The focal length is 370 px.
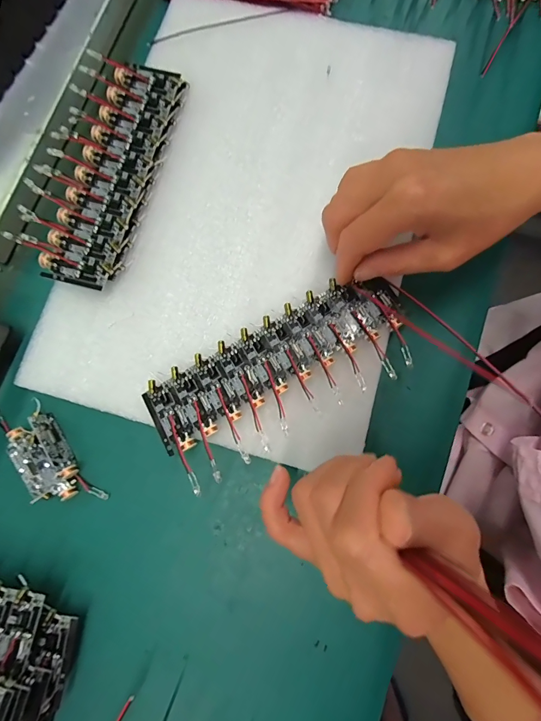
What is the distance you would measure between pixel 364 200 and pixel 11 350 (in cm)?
25.0

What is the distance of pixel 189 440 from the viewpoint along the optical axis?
0.719 feet

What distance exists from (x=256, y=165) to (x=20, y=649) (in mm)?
310

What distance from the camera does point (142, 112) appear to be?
25.1 centimetres

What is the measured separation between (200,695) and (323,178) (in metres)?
0.322

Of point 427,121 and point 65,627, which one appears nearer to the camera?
point 65,627

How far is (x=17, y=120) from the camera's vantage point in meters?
0.262

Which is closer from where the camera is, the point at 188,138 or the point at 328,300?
the point at 328,300

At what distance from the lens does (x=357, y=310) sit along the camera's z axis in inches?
8.92

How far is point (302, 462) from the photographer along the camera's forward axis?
22.0 cm

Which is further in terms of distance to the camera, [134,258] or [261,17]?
[261,17]

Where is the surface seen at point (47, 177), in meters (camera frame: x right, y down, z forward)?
(-0.145, -0.120, 0.242)

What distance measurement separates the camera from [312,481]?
6.24 inches

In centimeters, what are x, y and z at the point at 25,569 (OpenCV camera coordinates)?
(-13.5, 11.5, 21.7)

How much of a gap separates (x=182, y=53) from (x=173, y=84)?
0.036 m

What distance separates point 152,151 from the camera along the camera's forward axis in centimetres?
24.8

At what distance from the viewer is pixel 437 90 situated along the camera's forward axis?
0.809 feet

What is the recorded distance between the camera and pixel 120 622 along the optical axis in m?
0.224

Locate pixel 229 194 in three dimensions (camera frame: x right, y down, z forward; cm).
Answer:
(-2.8, -11.4, 24.9)

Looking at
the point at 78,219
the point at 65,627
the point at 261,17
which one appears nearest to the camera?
the point at 65,627

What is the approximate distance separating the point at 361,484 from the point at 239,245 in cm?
16.7

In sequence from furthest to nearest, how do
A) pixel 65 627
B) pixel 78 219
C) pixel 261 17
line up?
1. pixel 261 17
2. pixel 78 219
3. pixel 65 627

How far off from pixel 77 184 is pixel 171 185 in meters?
0.060
